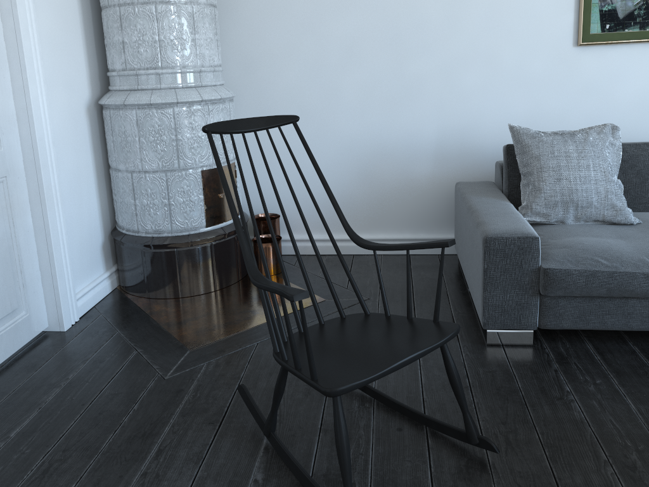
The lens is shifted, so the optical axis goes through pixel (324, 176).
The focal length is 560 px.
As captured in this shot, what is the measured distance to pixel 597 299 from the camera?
2.22 meters

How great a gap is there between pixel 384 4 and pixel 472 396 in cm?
214

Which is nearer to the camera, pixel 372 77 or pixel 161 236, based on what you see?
pixel 161 236

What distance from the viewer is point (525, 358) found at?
2.21 m

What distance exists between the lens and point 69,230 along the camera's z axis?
107 inches

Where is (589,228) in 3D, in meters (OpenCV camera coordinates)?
(1.21, 0.24, 2.54)

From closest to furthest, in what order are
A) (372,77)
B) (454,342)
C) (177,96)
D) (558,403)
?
(558,403)
(454,342)
(177,96)
(372,77)

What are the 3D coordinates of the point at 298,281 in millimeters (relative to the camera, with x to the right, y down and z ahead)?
(-143, 580, 3107)

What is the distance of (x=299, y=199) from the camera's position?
348 centimetres

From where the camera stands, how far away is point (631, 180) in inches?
110

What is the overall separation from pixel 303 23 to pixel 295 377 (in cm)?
201

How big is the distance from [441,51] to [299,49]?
824mm

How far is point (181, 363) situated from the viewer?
7.54ft

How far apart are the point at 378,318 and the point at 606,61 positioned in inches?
86.1

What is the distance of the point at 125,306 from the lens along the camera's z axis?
2.87 meters

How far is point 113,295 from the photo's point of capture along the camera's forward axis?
303cm

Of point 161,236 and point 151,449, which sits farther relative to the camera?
point 161,236

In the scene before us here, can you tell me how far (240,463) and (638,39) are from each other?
2911 mm

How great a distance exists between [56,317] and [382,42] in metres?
2.23

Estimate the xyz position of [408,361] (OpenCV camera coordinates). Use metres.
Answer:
(0.23, 0.50, 1.50)

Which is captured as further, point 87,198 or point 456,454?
point 87,198

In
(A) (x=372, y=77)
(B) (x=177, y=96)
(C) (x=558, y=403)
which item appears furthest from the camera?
(A) (x=372, y=77)

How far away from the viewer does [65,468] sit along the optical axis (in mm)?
1714
